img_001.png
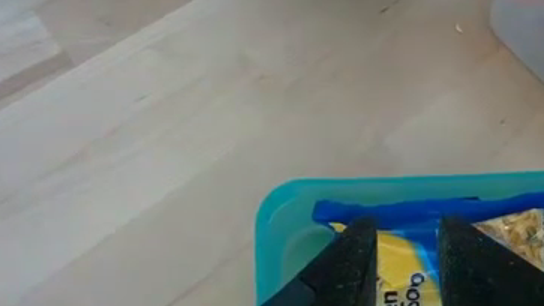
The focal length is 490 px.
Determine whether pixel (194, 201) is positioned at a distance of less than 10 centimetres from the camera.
No.

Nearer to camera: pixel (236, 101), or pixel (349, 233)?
Pixel (349, 233).

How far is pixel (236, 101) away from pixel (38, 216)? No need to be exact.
11 centimetres.

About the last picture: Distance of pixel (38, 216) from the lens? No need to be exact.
26 centimetres.

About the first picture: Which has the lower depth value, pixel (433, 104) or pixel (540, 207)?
Pixel (540, 207).

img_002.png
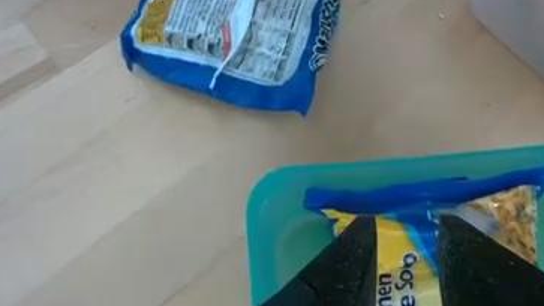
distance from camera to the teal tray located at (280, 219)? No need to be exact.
25 centimetres.

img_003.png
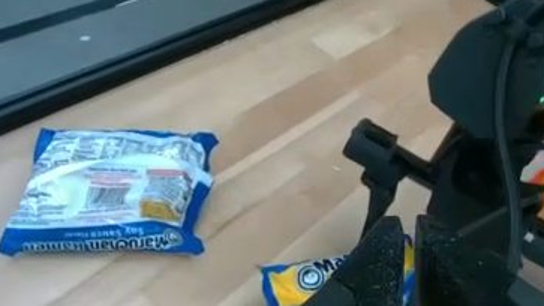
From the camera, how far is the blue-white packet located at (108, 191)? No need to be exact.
38 centimetres.

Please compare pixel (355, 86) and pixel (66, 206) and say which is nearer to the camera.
Pixel (66, 206).

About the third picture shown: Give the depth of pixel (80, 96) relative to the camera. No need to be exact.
48 centimetres.

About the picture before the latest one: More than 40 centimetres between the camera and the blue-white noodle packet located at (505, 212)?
No.

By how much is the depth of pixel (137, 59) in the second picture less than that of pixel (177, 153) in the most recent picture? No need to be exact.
13 centimetres.

